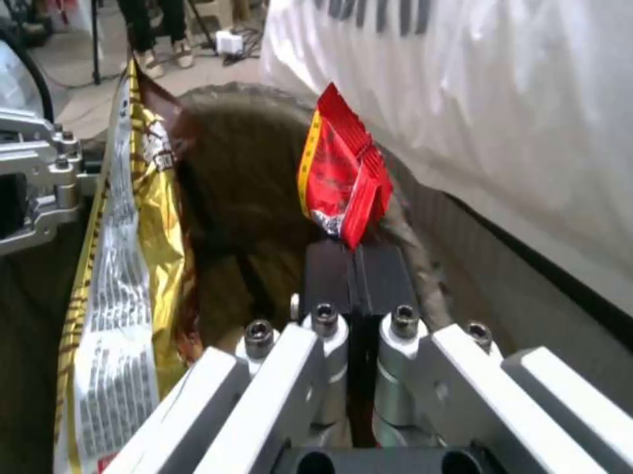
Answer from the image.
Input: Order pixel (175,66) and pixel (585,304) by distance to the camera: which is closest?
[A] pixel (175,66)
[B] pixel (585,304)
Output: B
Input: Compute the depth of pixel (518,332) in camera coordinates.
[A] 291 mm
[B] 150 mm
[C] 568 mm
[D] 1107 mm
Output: C
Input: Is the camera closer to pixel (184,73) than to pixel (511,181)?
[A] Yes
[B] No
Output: B
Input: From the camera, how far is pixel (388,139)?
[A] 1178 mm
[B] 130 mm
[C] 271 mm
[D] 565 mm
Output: D
